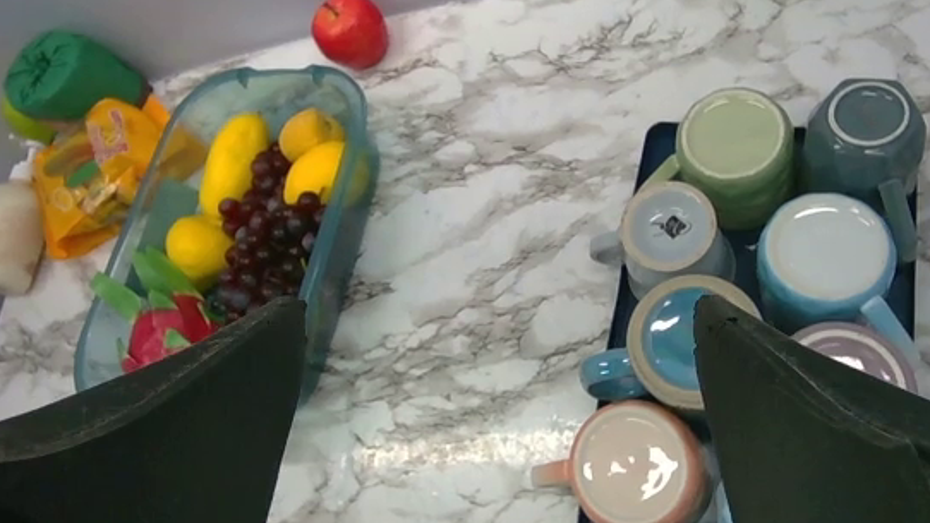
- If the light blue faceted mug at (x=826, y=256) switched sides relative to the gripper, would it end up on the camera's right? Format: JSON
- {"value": "no"}
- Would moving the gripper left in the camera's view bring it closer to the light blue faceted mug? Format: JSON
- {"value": "no"}
